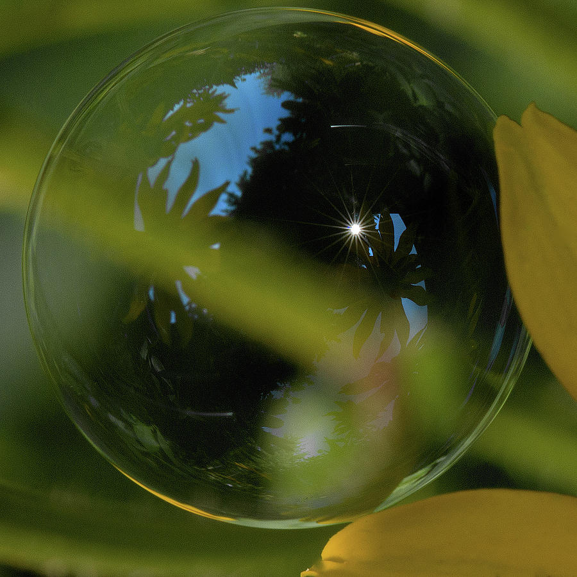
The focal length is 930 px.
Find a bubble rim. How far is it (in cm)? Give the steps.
Pixel: (125, 72)
Opposite edges: (122, 64), (437, 476)
Size in pixels = √((437 − 122)² + (476 − 64)²) = 519 px
Real size ≈ 4.0 cm
Distance = focal length × real size / size in pixels = 930 × 4.0 / 519 = 7.2 cm
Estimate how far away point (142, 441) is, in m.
0.07
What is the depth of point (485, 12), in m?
0.09
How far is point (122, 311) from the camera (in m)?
0.06
